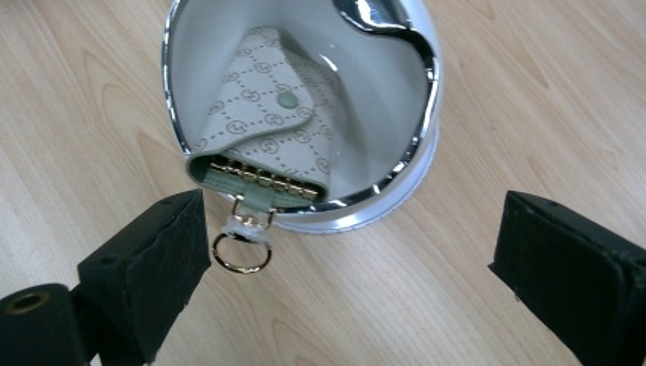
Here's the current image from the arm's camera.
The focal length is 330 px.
> Which one is closer to the lens, the spot at (610, 324) or the spot at (122, 69), in this image?
The spot at (610, 324).
> From the camera's point of view, how much farther is the spot at (35, 170) than the spot at (206, 72), in centimeters?
3.1 centimetres.
> How much distance lies between the spot at (206, 72) and the spot at (105, 105), point to point, in centimeters?
9.4 centimetres.
> How far is the spot at (549, 290) from me, looking through this camera, in centimeters?
7.5 centimetres.
